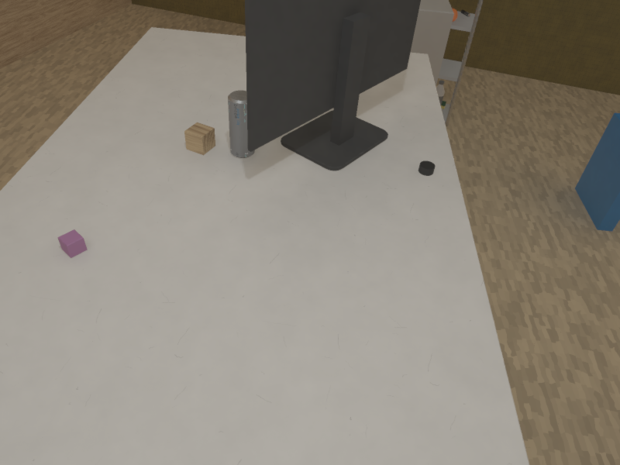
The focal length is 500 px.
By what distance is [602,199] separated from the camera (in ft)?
7.33

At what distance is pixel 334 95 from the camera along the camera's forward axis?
105.0cm

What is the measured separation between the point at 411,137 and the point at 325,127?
20.6cm

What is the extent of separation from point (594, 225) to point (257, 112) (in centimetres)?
198.5

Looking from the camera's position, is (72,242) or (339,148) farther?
(339,148)

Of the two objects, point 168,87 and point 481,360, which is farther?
point 168,87

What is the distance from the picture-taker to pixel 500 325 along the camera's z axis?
1805mm

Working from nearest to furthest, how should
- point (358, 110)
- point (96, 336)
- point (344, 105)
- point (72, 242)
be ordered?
point (96, 336), point (72, 242), point (344, 105), point (358, 110)

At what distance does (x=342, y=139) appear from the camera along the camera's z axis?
111.1cm

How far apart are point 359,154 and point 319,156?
0.09m

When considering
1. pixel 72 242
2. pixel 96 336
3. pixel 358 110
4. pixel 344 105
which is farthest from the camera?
pixel 358 110

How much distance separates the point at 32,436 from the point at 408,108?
107.2 centimetres

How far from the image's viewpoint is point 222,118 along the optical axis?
3.891 feet

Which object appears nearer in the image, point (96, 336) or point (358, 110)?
point (96, 336)

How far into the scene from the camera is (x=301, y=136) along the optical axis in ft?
3.71

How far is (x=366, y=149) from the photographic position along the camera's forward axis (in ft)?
3.63

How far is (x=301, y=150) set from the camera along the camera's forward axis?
3.562 ft

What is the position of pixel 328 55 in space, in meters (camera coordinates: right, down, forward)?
(0.037, -0.345, 0.967)

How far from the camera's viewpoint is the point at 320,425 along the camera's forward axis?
62.8 centimetres

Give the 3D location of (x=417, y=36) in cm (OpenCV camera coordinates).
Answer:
(37.4, -68.2, 172.9)

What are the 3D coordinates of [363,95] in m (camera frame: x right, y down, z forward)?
(0.144, -0.366, 1.328)

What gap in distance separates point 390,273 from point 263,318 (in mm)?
231

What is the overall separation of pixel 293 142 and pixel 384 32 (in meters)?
0.31
